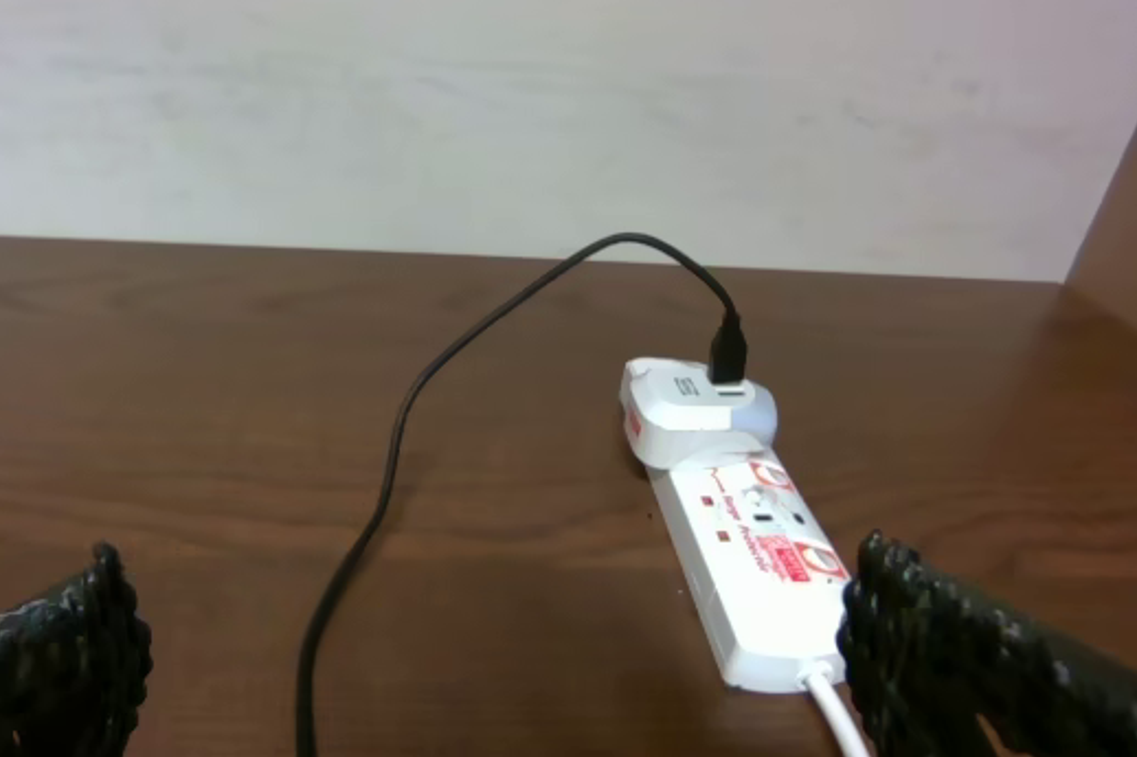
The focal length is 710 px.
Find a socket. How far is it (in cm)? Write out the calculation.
Location: (764, 558)
Edges: (692, 593), (828, 543)
Size in pixels = √((828 - 692)² + (593 - 543)²) = 145 px
Actual size ≈ 6.1 cm
Distance = focal length × actual size / size in pixels = 710 × 6.1 / 145 = 29.9 cm
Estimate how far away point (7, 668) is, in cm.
7.2
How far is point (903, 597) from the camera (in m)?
0.081
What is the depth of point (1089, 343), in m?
0.528
